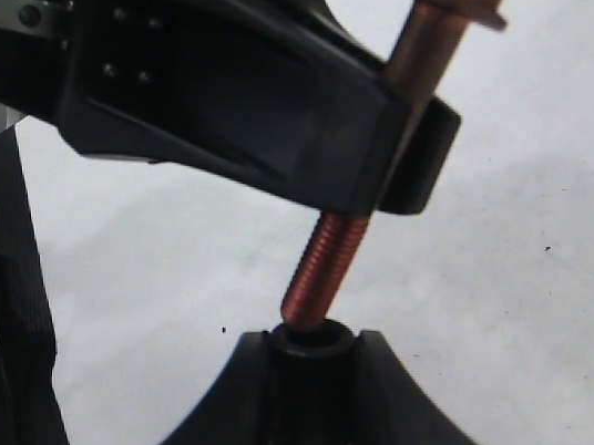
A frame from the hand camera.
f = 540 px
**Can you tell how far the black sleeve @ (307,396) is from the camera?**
0.104 metres

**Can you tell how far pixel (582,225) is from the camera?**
0.295 metres

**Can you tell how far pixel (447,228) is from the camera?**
0.329 metres

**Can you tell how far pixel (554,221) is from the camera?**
0.303 metres

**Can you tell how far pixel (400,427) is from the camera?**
0.082 metres

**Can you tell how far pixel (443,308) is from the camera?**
0.302 metres

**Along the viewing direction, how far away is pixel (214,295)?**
0.374 metres

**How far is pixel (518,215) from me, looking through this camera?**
0.314 metres

